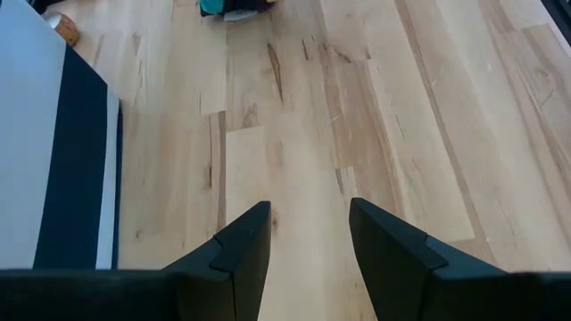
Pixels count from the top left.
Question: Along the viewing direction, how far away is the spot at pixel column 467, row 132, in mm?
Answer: 282 mm, roughly.

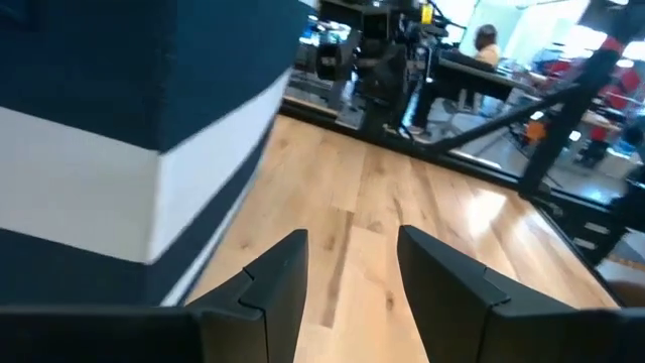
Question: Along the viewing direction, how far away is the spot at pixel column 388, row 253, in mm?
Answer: 410 mm, roughly.

